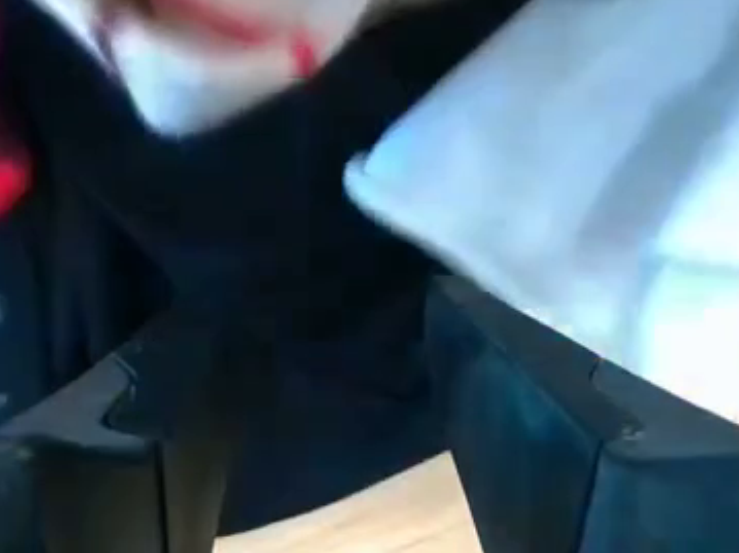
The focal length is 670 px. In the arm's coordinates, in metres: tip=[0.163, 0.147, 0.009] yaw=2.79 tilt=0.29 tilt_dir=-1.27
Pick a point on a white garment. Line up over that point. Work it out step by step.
White garment: pixel (661, 161)
Where the gripper would land: (347, 288)
Gap right in the picture ≈ 0.051 m
Gap up in the picture ≈ 0.024 m
Picture right, in the arm's axes = (cos(yaw), sin(yaw)) = (cos(2.79), sin(2.79)) = (-0.939, 0.344)
Picture up, in the arm's axes = (-sin(yaw), cos(yaw)) = (-0.344, -0.939)
Move = gap right · picture right + gap up · picture up = 0.051 · (-0.939, 0.344) + 0.024 · (-0.344, -0.939) = (-0.056, -0.005) m
New position = tip + move = (0.163, 0.147) + (-0.056, -0.005) = (0.107, 0.142) m
Distance to move = √((-0.056)² + (-0.005)²) = 0.056 m
Already lined up (within 0.02 m)? 0.056 ≥ 0.02, so no
